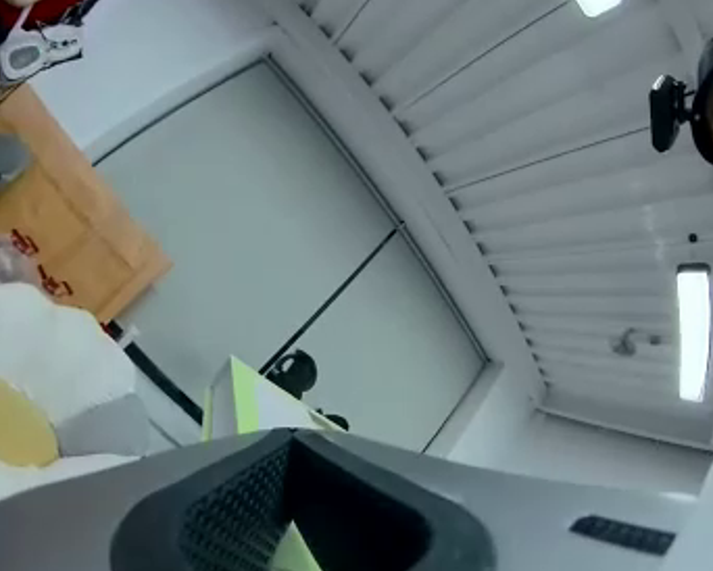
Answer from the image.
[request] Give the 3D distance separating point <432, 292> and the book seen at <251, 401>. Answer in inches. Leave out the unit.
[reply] 108.0
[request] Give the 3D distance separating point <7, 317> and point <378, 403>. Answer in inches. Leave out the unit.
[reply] 94.5
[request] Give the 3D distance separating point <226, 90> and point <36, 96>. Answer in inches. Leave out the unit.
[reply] 49.4
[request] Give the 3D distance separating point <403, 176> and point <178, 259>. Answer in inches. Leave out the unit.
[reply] 67.8
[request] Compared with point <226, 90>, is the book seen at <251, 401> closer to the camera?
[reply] Yep.
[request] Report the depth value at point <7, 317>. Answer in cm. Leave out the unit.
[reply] 61.3
